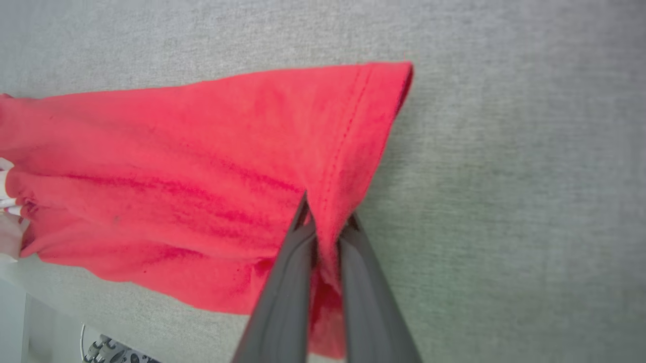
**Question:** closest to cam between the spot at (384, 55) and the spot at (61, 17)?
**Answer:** The spot at (384, 55).

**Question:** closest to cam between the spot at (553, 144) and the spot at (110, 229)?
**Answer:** The spot at (553, 144).

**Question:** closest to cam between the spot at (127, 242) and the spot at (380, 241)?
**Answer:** The spot at (380, 241).

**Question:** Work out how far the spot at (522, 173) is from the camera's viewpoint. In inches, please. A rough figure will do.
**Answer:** About 4 in.

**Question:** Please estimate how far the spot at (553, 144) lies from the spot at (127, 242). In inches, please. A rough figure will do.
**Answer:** About 10 in.

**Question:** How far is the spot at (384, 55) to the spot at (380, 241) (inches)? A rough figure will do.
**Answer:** About 4 in.

